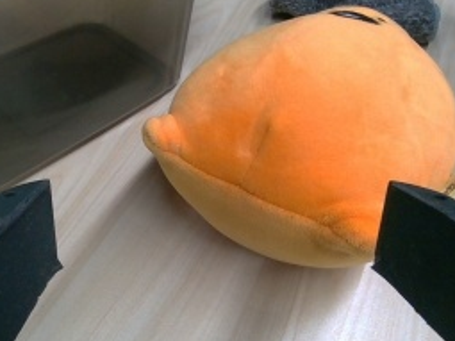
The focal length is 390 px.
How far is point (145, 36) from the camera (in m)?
0.233
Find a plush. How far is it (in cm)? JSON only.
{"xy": [322, 120], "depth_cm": 14.3}
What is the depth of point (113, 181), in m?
0.236
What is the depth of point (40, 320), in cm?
18.3
